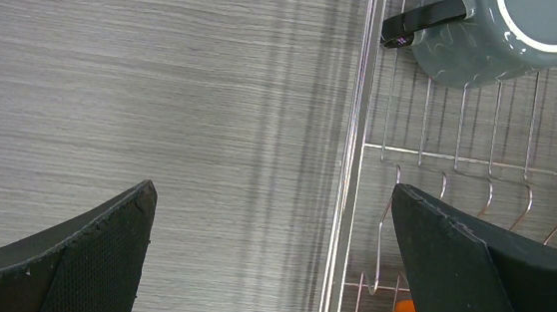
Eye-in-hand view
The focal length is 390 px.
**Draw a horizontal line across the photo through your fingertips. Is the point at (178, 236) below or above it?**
In the photo, the point at (178, 236) is below the fingertips.

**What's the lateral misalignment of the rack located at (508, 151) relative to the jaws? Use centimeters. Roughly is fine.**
About 20 cm to the right.

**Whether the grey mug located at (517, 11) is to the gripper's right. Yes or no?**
Yes

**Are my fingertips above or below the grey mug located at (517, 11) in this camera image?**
The fingertips appear below the grey mug located at (517, 11) in the camera image.

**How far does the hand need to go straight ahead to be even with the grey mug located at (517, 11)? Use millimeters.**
Around 109 mm forward.

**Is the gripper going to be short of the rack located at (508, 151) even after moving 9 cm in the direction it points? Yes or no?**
Yes

